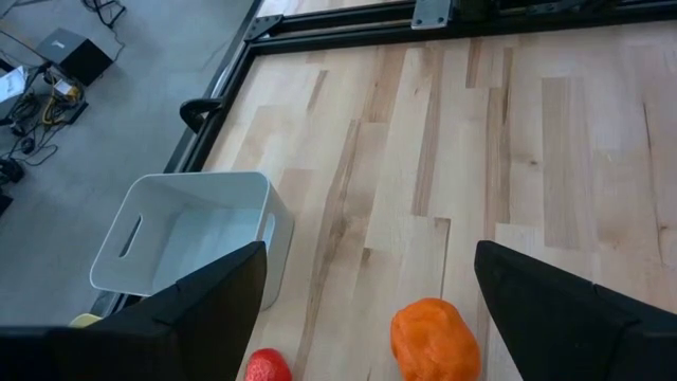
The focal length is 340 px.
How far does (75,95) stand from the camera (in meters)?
2.478

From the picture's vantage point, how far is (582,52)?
41.1 centimetres

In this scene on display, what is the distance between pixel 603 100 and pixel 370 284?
32.6 cm

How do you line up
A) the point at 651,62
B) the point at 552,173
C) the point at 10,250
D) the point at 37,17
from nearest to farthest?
the point at 552,173, the point at 651,62, the point at 10,250, the point at 37,17

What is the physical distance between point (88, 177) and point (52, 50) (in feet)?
4.078

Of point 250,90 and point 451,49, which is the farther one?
point 250,90

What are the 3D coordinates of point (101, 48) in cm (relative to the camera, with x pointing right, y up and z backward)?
(-196.0, 118.7, -275.8)

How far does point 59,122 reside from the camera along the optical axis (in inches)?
95.88

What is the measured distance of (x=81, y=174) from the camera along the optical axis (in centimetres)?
211.7

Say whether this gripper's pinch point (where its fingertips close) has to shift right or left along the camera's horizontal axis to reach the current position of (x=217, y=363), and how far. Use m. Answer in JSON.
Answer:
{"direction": "left", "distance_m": 0.037}

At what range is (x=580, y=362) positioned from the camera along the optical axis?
0.218 feet

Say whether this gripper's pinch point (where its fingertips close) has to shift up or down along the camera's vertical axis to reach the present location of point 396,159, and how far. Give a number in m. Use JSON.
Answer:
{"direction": "up", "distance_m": 0.061}

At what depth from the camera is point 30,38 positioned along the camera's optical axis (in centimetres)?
323.0

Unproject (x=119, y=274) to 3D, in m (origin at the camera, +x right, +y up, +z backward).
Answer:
(-0.256, -0.093, -0.390)

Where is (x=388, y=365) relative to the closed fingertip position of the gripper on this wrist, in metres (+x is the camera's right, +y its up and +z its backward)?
(0.033, -0.138, -0.203)

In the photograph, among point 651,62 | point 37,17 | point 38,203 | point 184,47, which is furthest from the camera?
point 37,17

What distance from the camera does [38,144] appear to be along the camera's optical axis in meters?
2.425

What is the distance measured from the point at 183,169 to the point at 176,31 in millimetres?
2661

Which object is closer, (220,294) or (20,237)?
(220,294)

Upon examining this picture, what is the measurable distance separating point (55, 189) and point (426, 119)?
254.1 centimetres

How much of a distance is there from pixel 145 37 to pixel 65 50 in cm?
55.1

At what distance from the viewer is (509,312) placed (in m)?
0.088

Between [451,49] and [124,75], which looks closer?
[451,49]

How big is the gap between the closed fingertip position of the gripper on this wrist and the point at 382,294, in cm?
25.1

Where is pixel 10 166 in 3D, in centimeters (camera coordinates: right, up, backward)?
(-221.0, 18.2, -226.0)

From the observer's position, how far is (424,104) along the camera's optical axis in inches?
17.49

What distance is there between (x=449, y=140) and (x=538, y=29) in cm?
20.2
